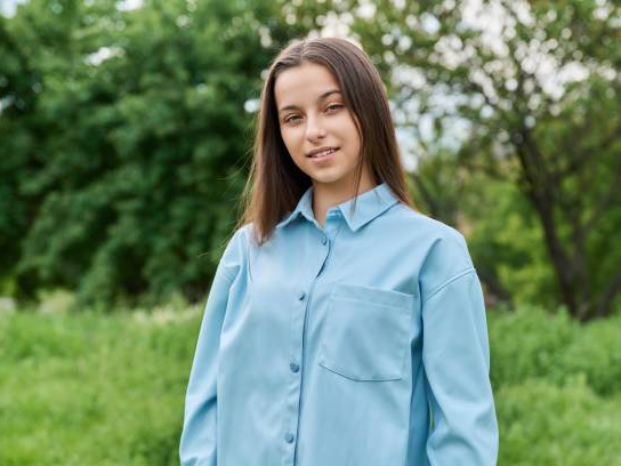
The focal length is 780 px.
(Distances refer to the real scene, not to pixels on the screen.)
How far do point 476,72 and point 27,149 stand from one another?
9.38 m

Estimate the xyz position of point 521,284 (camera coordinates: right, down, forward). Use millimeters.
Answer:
(4908, 1210, 18116)

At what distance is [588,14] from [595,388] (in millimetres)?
6066

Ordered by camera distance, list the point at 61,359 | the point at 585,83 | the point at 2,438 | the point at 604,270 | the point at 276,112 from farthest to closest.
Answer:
1. the point at 604,270
2. the point at 585,83
3. the point at 61,359
4. the point at 2,438
5. the point at 276,112

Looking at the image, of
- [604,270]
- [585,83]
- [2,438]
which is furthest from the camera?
[604,270]

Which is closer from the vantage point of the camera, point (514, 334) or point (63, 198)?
point (514, 334)

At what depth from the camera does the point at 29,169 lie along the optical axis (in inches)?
630

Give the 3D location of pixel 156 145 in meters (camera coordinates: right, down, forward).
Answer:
(-2.64, -1.50, 13.42)

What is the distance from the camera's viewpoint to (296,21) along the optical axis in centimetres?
1254

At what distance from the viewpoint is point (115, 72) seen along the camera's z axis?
13.6 metres

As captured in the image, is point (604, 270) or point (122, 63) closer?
point (122, 63)

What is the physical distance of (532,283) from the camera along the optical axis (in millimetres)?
17521

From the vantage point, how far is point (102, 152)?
1501cm

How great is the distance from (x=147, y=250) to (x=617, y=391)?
32.1 feet

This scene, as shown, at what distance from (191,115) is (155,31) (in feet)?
4.96

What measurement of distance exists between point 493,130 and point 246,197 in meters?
9.77

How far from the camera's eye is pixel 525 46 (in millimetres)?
10770

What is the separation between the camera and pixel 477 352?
1640 millimetres

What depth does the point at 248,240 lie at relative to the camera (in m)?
1.98

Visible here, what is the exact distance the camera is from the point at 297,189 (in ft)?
6.61

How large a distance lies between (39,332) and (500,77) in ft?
23.8

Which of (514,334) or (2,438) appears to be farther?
(514,334)

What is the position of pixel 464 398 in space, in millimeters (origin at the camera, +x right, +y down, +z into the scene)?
(321, 345, 1627)
